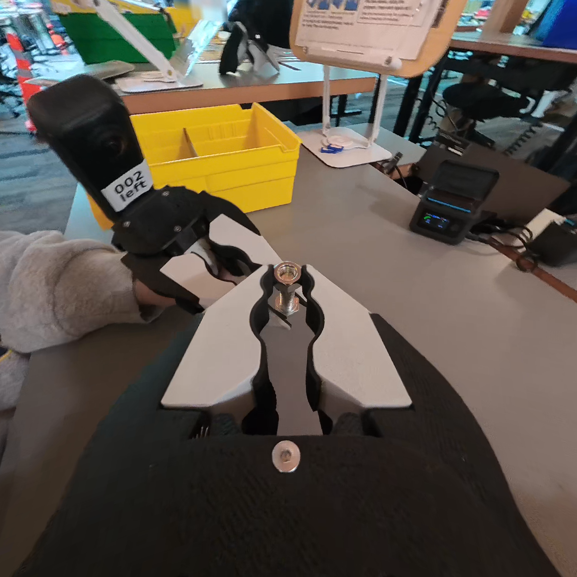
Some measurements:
The z-distance from the camera to the point at column 468, row 10 is 335 cm.
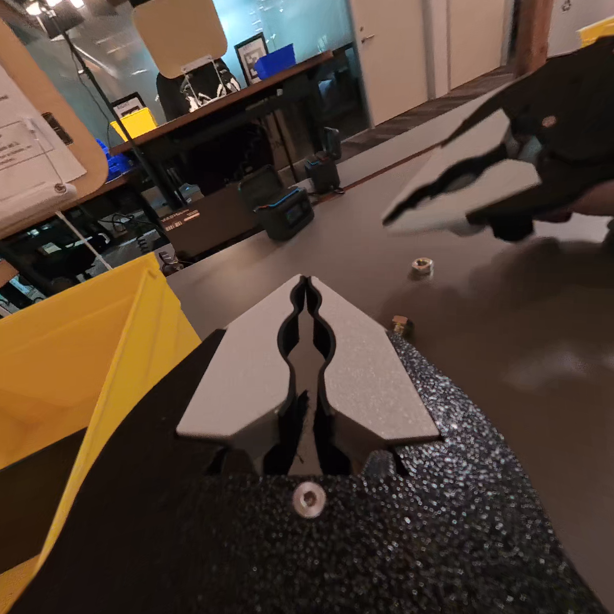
The z-distance from the camera to the point at column 568, row 64 is 16 cm.
